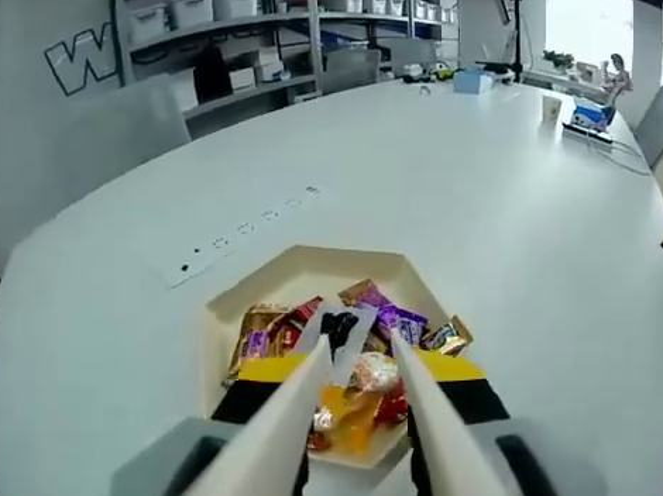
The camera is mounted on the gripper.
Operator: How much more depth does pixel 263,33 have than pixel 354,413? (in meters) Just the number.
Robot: 2.051
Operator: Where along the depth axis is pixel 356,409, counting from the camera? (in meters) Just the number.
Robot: 0.171
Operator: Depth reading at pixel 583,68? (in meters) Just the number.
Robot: 1.918
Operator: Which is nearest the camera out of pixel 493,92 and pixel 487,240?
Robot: pixel 487,240
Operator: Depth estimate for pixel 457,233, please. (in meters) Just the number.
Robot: 0.341
